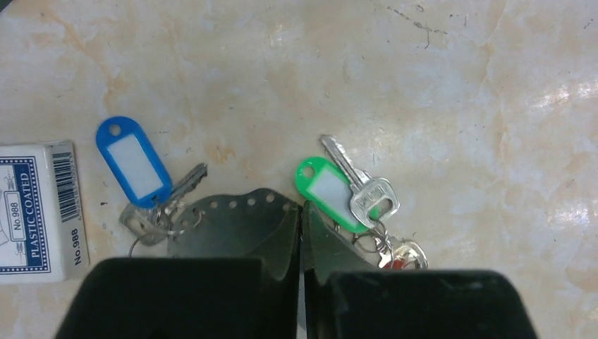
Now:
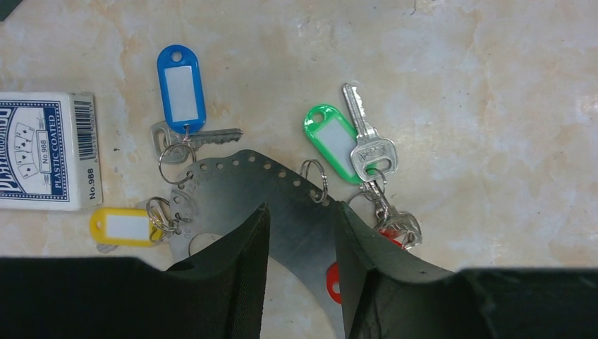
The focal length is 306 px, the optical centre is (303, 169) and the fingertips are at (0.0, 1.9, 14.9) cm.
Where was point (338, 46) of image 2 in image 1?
[351, 81]
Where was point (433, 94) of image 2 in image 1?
[449, 128]
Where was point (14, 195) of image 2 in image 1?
out of view
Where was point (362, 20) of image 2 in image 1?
[376, 54]
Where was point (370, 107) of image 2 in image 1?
[388, 145]
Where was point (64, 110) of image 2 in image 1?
[40, 166]
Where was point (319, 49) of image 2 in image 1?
[331, 85]
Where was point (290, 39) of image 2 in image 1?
[300, 75]
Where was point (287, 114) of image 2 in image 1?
[299, 156]
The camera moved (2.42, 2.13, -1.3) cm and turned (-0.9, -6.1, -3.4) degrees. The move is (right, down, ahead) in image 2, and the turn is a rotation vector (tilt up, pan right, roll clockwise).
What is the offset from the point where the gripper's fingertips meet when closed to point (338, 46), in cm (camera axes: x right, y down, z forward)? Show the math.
In image 1: (351, 81)
Lens distortion: small
With the camera's turn undone = (351, 81) rotated by (0.9, 6.1, 3.4) degrees = (391, 78)
Disparity in x = 391 - 338 = 53 px
Pixels from centre = 391 - 303 = 88 px
Depth = (focal length * move right - pixels from centre * move ahead) / disparity = (306 * 2.42 - 88 * (-1.3)) / 53 = (740.52 - (-114.4)) / 53 = 854.92 / 53 = 16.1 cm
Right of the camera = (x - centre x) * depth / focal length = (338 - 303) * 16.1 / 306 = 1.8 cm
Down from the camera = (y - centre y) * depth / focal length = (46 - 169) * 16.1 / 306 = -6.5 cm
From the fingertips = (right, down, depth) - fingertips = (1.8, -6.5, 16.1) - (0.0, 1.9, 14.9) = (1.8, -8.4, 1.2) cm
Between the fingers? no
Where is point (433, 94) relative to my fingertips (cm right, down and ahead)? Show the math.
In image 1: (449, 128)
Lens distortion: small
With the camera's turn undone = (449, 128) rotated by (0.9, 6.1, 3.4) degrees = (494, 131)
Disparity in x = 494 - 433 = 61 px
Pixels from centre = 494 - 303 = 191 px
Depth = (focal length * move right - pixels from centre * move ahead) / disparity = (306 * 2.42 - 191 * (-1.3)) / 61 = (740.52 - (-248.3)) / 61 = 988.82 / 61 = 16.2 cm
Right of the camera = (x - centre x) * depth / focal length = (433 - 303) * 16.2 / 306 = 6.9 cm
Down from the camera = (y - centre y) * depth / focal length = (94 - 169) * 16.2 / 306 = -4.0 cm
From the fingertips = (right, down, depth) - fingertips = (6.9, -4.0, 16.2) - (0.0, 1.9, 14.9) = (6.9, -5.9, 1.3) cm
Between the fingers? no
